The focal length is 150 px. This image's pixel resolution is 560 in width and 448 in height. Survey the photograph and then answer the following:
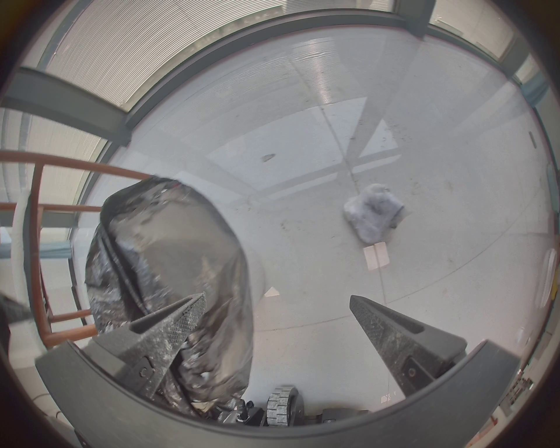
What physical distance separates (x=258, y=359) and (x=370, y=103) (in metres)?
0.734

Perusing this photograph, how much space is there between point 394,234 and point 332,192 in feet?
0.535

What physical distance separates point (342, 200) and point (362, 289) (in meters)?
0.196

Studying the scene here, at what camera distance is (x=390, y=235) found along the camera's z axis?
274mm

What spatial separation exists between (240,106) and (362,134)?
1.068ft

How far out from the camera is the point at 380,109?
0.269 m

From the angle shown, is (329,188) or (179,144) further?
(179,144)

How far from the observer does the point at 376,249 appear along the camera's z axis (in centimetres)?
28.0

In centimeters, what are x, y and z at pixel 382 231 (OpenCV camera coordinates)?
(17.7, 1.1, 22.7)

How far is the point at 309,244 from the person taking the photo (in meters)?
0.310

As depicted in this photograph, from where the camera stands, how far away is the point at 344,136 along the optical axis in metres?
0.291

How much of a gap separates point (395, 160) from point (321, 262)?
0.918 feet

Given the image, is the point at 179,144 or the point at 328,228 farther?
the point at 179,144

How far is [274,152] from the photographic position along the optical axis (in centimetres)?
32.5

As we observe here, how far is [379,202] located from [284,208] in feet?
0.603

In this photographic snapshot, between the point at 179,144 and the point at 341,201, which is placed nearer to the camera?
the point at 341,201

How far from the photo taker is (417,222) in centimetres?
25.8

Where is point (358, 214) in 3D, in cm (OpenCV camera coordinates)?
(14.5, -1.9, 25.7)

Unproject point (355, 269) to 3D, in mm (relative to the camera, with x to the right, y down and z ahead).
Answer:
(161, 93, 290)

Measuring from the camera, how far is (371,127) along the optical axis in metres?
0.277

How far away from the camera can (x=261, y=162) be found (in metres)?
0.332
